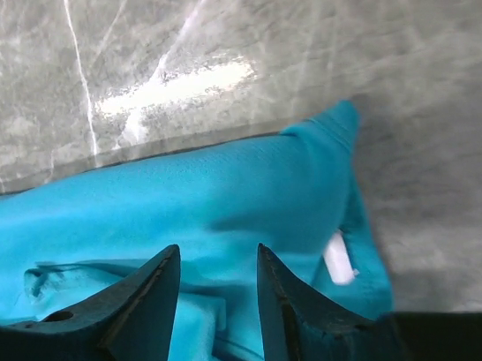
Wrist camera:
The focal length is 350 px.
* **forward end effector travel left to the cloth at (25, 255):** 4 centimetres
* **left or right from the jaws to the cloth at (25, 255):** left
